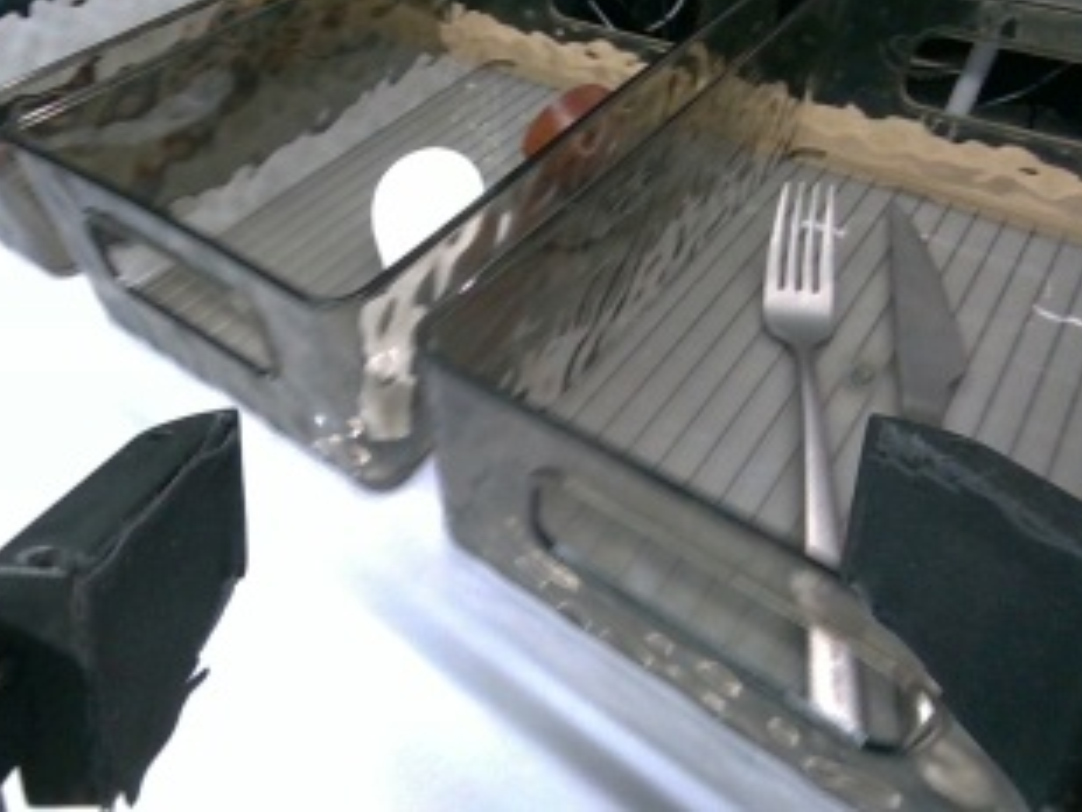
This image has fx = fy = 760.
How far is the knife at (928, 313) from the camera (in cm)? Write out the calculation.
Actual span ≈ 2.1 cm
Opposite edges: (895, 316), (954, 312)
Span in the image = sqrt((954 - 895)^2 + (316 - 312)^2) = 59 px
Distance = focal length * actual span / span in the image = 760 * 2.1 / 59 = 27.1 cm
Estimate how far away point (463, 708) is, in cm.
18.6
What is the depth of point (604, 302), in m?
0.24
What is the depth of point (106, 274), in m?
0.26
